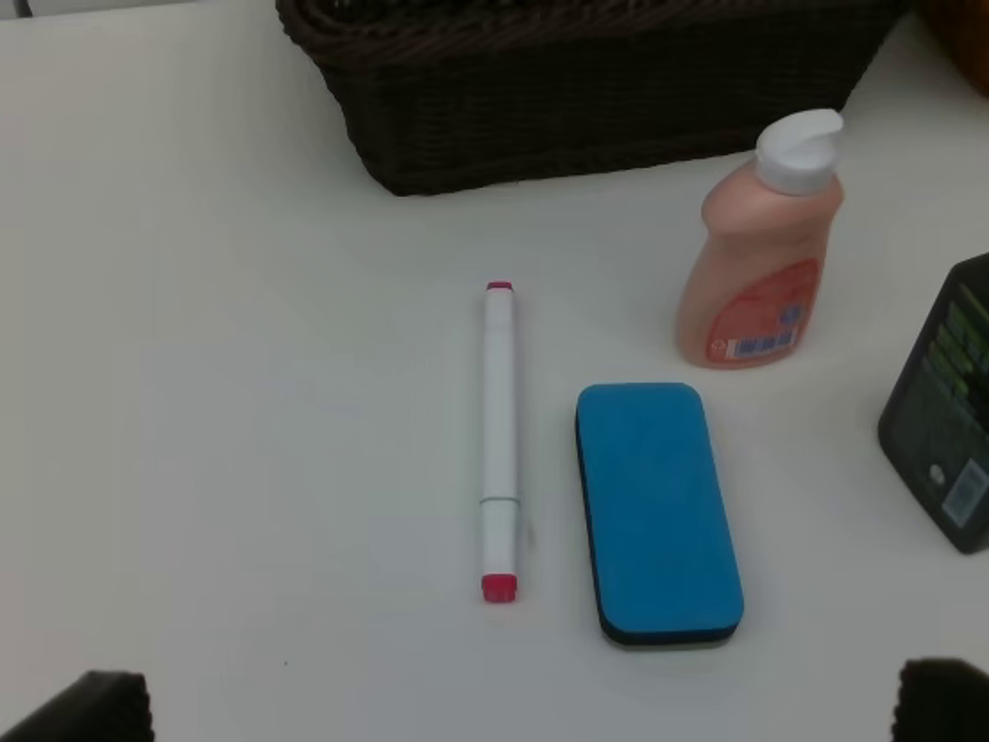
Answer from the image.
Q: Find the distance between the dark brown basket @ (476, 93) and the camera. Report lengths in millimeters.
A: Maybe 482mm.
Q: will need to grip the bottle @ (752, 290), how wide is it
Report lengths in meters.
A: roughly 0.053m
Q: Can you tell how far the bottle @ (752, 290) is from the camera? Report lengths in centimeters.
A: The depth is 44.1cm.
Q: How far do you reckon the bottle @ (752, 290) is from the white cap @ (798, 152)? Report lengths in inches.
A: I'd say 2.5in.
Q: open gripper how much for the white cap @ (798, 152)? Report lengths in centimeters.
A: It measures about 2.9cm.
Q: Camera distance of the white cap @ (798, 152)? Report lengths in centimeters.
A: Its depth is about 39.6cm.
